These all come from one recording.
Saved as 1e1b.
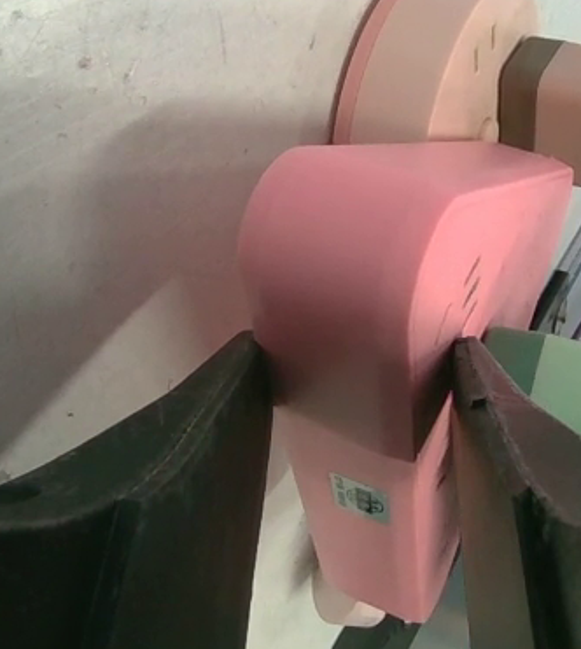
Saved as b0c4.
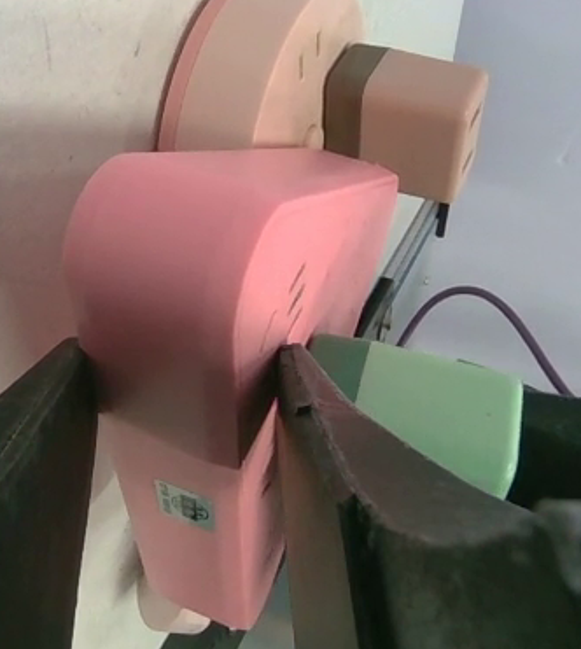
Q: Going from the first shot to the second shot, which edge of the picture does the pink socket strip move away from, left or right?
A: Right.
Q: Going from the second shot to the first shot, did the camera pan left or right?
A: Left.
